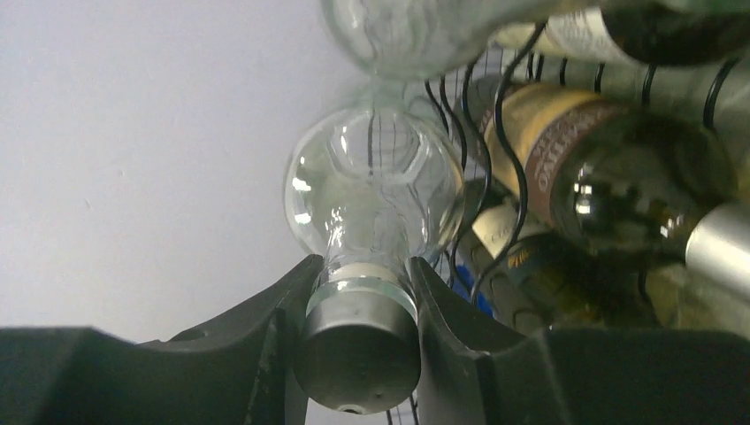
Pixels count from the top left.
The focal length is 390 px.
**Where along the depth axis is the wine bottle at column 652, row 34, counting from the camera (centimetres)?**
14.3

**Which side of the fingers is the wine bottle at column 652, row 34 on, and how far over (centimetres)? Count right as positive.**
10.7

